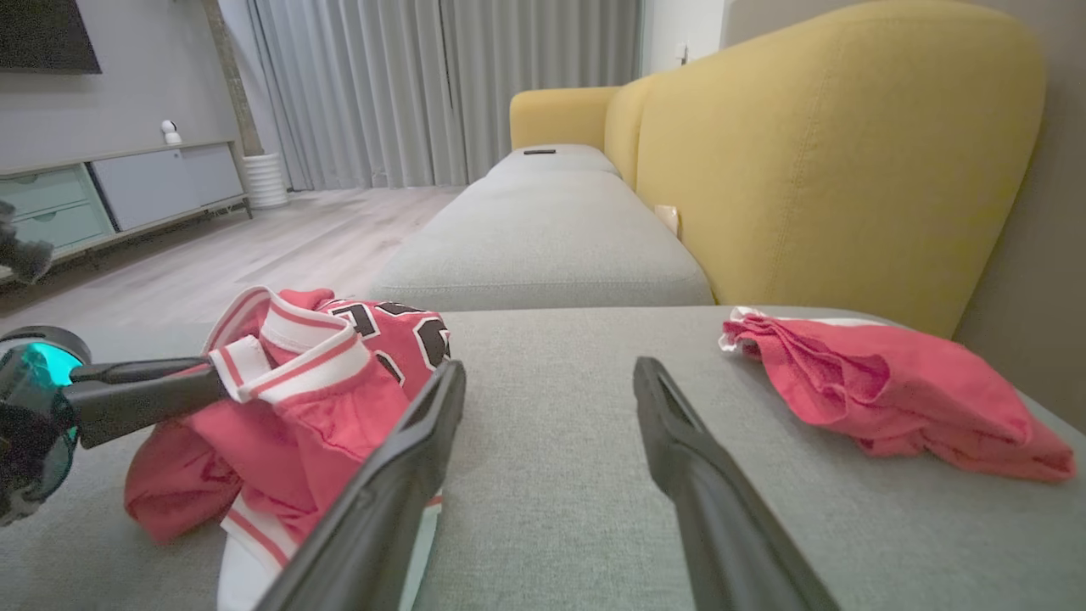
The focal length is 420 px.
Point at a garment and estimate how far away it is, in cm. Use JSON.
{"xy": [326, 361], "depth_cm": 16.6}
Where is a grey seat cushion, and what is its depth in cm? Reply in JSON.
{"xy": [548, 238], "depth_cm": 71.0}
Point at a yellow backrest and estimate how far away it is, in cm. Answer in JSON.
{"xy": [835, 147], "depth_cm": 46.2}
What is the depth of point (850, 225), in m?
0.494
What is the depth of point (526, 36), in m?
3.174
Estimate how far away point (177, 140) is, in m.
2.504
